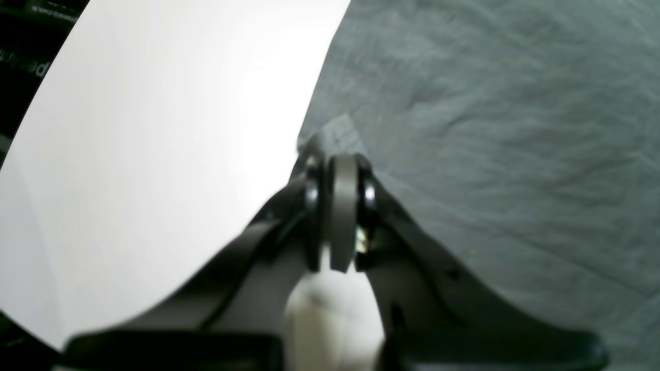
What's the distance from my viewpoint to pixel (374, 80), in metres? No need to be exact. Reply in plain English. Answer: Pixel (374, 80) is at a depth of 0.22 m.
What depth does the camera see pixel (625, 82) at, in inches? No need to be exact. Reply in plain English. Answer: Pixel (625, 82) appears at a camera distance of 9 in.
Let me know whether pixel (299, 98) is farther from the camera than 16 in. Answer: no
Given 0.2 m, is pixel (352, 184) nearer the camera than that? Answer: yes
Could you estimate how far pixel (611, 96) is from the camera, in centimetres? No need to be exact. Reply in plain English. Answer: Measured from the camera, pixel (611, 96) is 23 cm away.
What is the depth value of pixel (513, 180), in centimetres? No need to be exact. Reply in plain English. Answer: The camera sees pixel (513, 180) at a depth of 21 cm.
